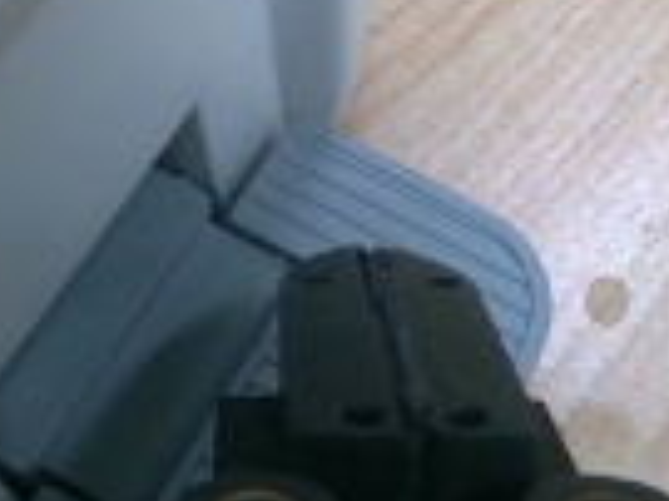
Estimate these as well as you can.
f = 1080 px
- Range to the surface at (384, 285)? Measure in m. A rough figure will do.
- In camera coordinates, the surface at (384, 285) has a depth of 0.09 m.
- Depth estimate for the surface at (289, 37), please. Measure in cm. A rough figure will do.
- Along the camera's viewing axis, the surface at (289, 37) is 11 cm out.
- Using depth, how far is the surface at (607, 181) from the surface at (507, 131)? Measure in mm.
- Between the surface at (607, 181) and the surface at (507, 131), the distance is 14 mm.
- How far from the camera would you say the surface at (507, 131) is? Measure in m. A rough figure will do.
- Relative to the camera, the surface at (507, 131) sits at a depth of 0.14 m.
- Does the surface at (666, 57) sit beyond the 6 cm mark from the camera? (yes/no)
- yes
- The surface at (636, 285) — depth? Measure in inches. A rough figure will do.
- The distance between the lens and the surface at (636, 285) is 5 in.
